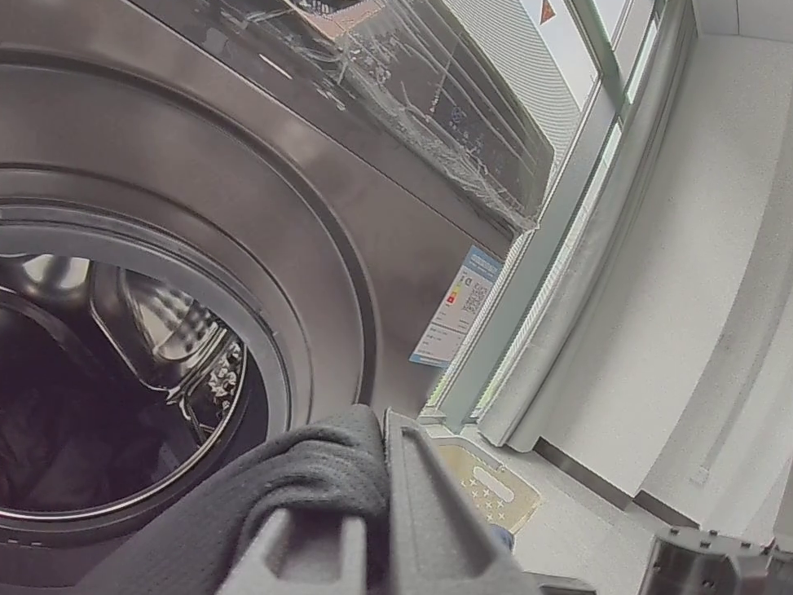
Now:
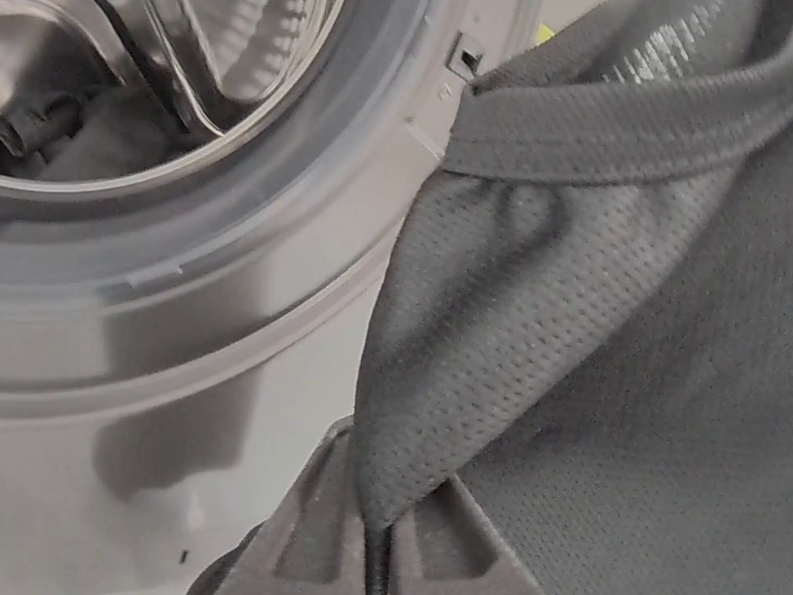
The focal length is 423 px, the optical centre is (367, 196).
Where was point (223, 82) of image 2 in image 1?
[157, 353]
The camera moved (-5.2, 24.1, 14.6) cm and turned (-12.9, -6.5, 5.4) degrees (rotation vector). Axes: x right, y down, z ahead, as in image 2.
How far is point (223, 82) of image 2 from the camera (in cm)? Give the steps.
In image 1: (157, 353)
Lens distortion: too large to triangulate
Depth by eye ≈ 44.8 cm
